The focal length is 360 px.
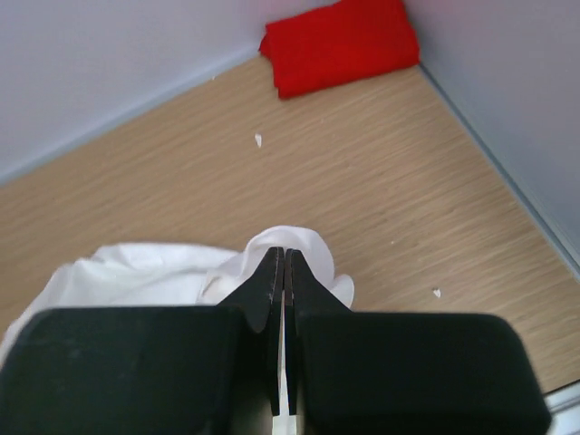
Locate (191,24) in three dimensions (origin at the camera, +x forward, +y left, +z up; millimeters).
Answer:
(625, 177, 343)

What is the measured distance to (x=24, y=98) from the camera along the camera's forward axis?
2.061 ft

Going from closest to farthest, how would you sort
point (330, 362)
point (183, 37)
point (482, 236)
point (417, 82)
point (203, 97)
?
point (330, 362) → point (482, 236) → point (417, 82) → point (183, 37) → point (203, 97)

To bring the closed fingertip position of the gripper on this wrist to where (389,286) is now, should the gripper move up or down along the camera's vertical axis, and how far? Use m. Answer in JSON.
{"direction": "down", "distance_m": 0.079}

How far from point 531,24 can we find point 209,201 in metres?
0.497

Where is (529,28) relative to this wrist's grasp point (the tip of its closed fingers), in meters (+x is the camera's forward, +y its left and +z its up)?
(0.238, -0.265, 0.226)

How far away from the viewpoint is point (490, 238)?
0.485 meters

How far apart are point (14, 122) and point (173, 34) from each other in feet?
1.134

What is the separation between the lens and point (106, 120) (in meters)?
0.728

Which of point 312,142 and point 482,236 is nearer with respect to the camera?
point 482,236

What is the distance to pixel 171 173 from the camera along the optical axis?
651mm

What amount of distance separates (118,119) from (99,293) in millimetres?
357

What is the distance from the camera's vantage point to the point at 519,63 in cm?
42.4

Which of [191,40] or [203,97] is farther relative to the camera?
[203,97]

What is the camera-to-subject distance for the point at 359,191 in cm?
55.4

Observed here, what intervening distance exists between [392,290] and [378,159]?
0.208 m

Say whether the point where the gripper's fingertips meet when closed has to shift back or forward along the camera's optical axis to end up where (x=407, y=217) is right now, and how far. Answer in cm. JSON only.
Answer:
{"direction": "forward", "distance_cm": 37.3}

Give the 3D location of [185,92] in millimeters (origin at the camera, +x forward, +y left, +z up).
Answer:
(714, 214, 251)

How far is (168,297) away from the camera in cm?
55.9

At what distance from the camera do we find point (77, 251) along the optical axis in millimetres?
638

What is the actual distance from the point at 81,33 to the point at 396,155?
546 millimetres

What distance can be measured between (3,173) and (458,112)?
2.954 ft

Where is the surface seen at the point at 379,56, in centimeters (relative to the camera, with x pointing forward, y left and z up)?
(59.8, -14.9, 27.2)

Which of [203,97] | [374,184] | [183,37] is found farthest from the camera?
[203,97]

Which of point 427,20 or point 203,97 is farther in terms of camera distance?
point 203,97

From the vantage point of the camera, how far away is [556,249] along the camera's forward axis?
1.522ft

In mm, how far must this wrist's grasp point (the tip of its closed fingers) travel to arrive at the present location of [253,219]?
434
